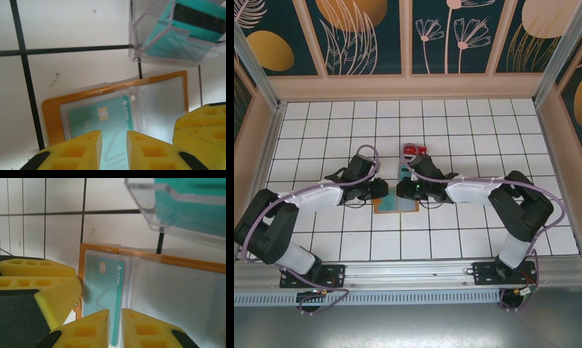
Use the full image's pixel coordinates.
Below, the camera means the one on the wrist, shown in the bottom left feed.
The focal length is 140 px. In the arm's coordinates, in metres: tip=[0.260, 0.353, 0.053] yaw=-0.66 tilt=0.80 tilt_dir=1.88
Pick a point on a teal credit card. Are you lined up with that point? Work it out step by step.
Teal credit card: at (103, 284)
Spot straight below the gripper: (139, 304)
Error right in the picture: about -0.046 m
Error up in the picture: about 0.011 m
Picture right, in the arm's axes = (cos(yaw), sin(yaw)) = (cos(-0.66), sin(-0.66)) = (0.790, -0.613)
Picture up, in the arm's axes = (-sin(yaw), cos(yaw)) = (0.613, 0.790)
Move = error right * picture right + error up * picture up = -0.046 * (0.790, -0.613) + 0.011 * (0.613, 0.790) = (-0.030, 0.037) m
Target = tip + move = (0.260, 0.353) + (-0.030, 0.037) = (0.230, 0.390) m
Distance to move = sqrt((-0.030)^2 + 0.037^2) = 0.048 m
Lined up (within 0.02 m)? 0.048 >= 0.02, so no
